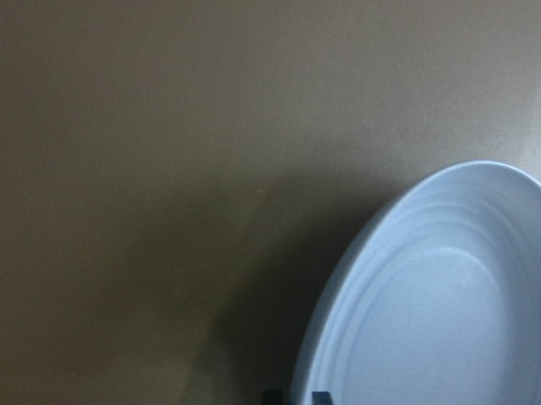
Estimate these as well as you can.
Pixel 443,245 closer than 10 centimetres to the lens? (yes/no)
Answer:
no
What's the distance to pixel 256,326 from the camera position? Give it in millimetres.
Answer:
Looks like 175 millimetres.
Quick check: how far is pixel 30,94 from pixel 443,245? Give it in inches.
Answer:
It's about 7.9 inches.
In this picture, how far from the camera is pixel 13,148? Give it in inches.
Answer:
Pixel 13,148 sits about 5.4 inches away.
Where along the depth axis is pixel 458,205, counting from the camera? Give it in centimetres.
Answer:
20.3 centimetres.
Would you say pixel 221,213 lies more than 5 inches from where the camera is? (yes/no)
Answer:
yes
